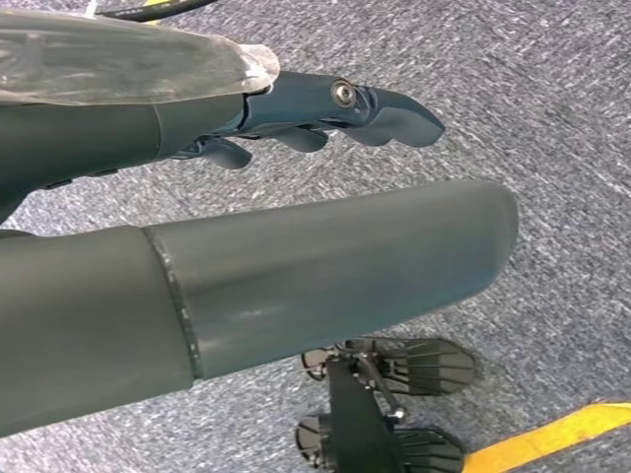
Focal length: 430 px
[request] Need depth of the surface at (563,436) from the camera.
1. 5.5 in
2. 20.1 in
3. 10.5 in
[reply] 2
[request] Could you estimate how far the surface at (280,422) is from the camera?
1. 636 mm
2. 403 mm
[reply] 1
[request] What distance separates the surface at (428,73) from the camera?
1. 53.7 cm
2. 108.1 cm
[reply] 1
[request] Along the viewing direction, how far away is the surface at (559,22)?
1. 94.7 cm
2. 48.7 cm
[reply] 2
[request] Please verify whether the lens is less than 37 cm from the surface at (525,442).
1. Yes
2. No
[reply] 2
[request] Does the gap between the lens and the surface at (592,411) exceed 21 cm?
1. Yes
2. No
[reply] 1
